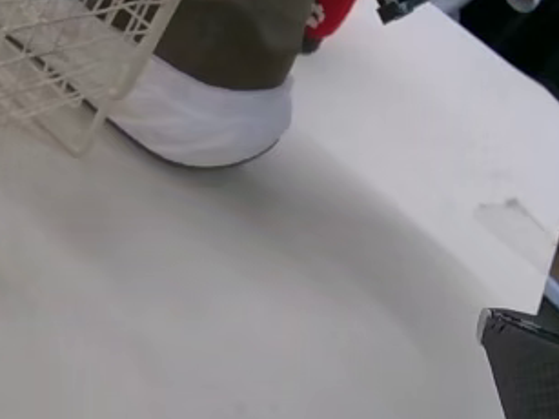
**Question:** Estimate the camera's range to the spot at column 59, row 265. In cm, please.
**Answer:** about 25.4 centimeters

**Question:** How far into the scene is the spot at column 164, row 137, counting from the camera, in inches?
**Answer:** about 12.6 inches

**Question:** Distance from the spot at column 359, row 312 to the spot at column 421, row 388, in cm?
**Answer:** about 4.3 centimeters

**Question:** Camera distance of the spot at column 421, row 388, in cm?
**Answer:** about 32.0 centimeters

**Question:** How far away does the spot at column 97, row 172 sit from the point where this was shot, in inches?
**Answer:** about 11.8 inches

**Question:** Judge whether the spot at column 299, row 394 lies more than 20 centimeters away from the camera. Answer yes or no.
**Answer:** yes

